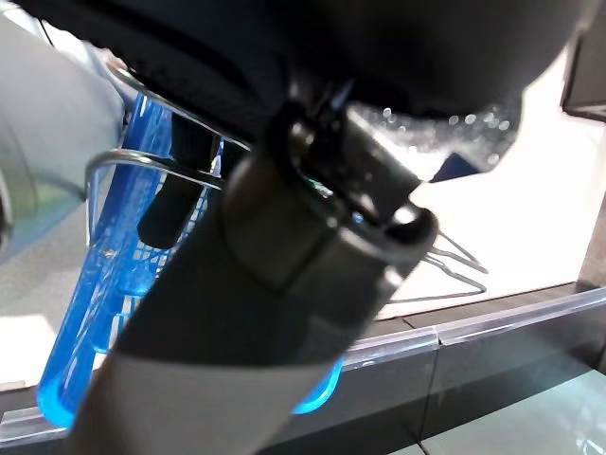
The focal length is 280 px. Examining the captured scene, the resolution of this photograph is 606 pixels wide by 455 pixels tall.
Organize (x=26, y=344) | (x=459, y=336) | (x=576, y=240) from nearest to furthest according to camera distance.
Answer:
(x=26, y=344)
(x=459, y=336)
(x=576, y=240)

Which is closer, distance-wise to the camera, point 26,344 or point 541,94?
point 26,344

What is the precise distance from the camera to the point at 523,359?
32.49 inches

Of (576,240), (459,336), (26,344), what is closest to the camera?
(26,344)

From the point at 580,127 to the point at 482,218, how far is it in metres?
0.436

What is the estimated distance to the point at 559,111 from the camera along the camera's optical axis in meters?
0.793

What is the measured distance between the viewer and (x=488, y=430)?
77.1 cm

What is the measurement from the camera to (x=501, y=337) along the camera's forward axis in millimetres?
754

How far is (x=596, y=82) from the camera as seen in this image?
70.6 cm

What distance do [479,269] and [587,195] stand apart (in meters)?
0.505

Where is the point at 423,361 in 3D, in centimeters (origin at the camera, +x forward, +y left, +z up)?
(67.3, -28.3, -28.4)

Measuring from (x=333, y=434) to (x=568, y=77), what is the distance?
1.110m

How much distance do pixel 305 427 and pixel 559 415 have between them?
2.579 ft

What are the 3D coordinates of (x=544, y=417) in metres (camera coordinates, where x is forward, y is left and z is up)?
(0.814, -0.700, -0.512)

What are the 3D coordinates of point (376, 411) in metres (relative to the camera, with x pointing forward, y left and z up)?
(0.667, -0.169, -0.398)

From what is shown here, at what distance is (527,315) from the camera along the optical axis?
79.7 centimetres

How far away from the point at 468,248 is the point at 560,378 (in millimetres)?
613

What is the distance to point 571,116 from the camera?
0.817 meters

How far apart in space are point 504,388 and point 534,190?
59.3cm

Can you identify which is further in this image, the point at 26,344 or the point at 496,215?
the point at 496,215

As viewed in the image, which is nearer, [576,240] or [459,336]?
[459,336]

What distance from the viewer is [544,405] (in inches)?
33.61

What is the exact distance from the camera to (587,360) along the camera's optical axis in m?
0.994
